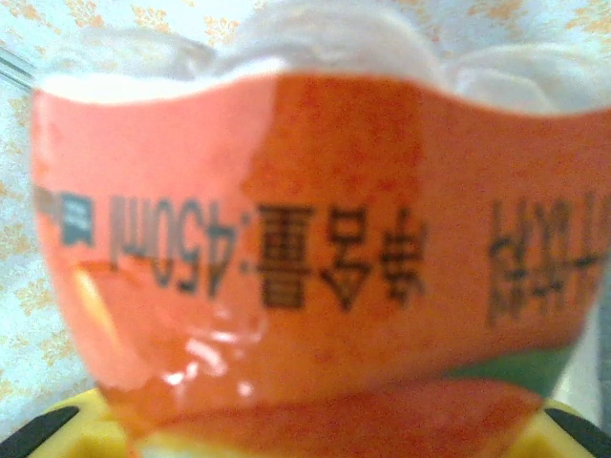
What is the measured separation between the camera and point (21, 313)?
592mm

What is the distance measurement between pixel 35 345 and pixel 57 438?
70.0 cm

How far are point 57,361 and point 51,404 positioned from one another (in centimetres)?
6.8

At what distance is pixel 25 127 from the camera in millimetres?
613

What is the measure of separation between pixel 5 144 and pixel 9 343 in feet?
1.032

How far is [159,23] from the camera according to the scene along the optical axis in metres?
0.468

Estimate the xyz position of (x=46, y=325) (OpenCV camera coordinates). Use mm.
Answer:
(-437, 166, 614)

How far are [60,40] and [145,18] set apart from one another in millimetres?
156

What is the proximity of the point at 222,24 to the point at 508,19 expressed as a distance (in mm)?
316

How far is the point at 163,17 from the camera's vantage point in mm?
458

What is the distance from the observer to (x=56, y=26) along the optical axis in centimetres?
51.4

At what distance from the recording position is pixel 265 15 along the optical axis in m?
0.419

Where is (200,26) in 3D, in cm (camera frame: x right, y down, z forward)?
(-13.6, -24.8, 46.0)

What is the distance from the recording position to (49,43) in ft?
1.745

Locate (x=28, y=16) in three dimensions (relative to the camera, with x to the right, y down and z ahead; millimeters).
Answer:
(-393, -293, 518)

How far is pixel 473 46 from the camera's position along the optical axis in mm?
406

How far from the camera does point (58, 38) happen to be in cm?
52.5
